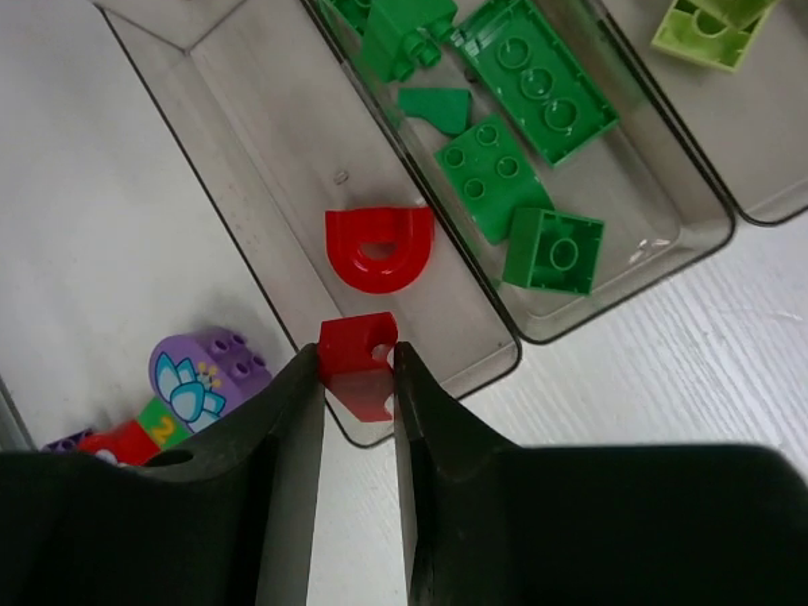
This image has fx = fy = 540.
Query: Relative to the purple brick at 201,370, where is the tray at 746,116 along the camera's left/right, up/down and forward/back axes? I need it in cm. Count right and down and forward as positive. Format: JSON
Result: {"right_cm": 23.6, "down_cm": -11.0, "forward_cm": -5.0}
Query: In the frame, are the gripper jaws left or right of the bright green brick at 515,53? Format: JSON
Result: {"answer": "left"}
Query: Would the fingertips end up beyond the bright green brick at 515,53 if the gripper moved forward exactly 6.1 cm? Format: JSON
Result: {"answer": false}
Query: To reach the bright green brick at 515,53, which vertical direction in the picture must the purple brick at 201,370 travel? Format: JSON
Result: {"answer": "up"}
